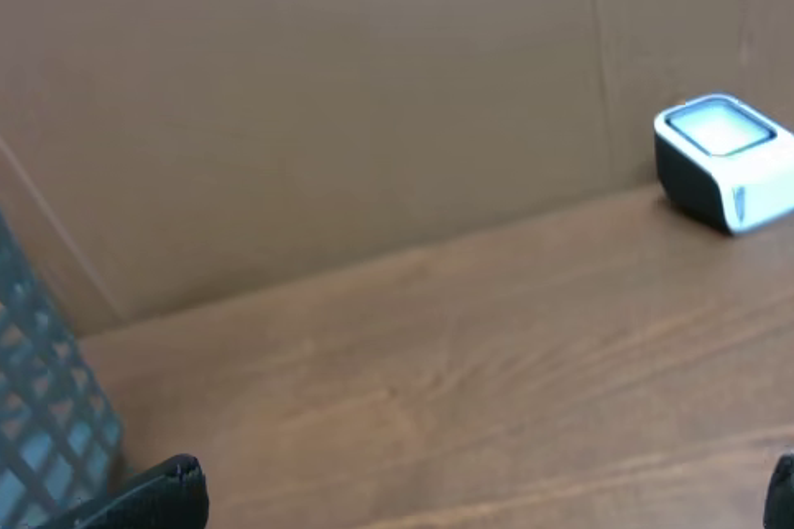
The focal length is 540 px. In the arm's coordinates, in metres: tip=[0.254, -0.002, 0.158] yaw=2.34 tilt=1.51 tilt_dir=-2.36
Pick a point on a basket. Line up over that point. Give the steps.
Basket: pixel (15, 395)
Where the gripper would land: below the image
Gap right in the image: about -0.261 m
Gap up in the image: about 0.150 m
Image right, in the arm's axes = (cos(yaw), sin(yaw)) = (cos(2.34), sin(2.34)) = (-0.696, 0.718)
Image up, in the arm's axes = (-sin(yaw), cos(yaw)) = (-0.718, -0.696)
Move = gap right * image right + gap up * image up = -0.261 * (-0.696, 0.718) + 0.150 * (-0.718, -0.696) = (0.074, -0.292) m
Goal = tip + move = (0.254, -0.002) + (0.074, -0.292) = (0.328, -0.294) m
Distance to move = sqrt(0.074^2 + (-0.292)^2) = 0.301 m
Already lined up (within 0.02 m)? 0.301 >= 0.02, so no
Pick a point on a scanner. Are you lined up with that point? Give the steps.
Scanner: pixel (732, 165)
Where the gripper would land: below the image
Gap right in the image: about 0.197 m
Gap up in the image: about 0.377 m
Image right, in the arm's axes = (cos(yaw), sin(yaw)) = (cos(2.34), sin(2.34)) = (-0.696, 0.718)
Image up, in the arm's axes = (-sin(yaw), cos(yaw)) = (-0.718, -0.696)
Move = gap right * image right + gap up * image up = 0.197 * (-0.696, 0.718) + 0.377 * (-0.718, -0.696) = (-0.408, -0.121) m
Goal = tip + move = (0.254, -0.002) + (-0.408, -0.121) = (-0.154, -0.123) m
Distance to move = sqrt((-0.408)^2 + (-0.121)^2) = 0.426 m
Lined up (within 0.02 m)? 0.426 >= 0.02, so no
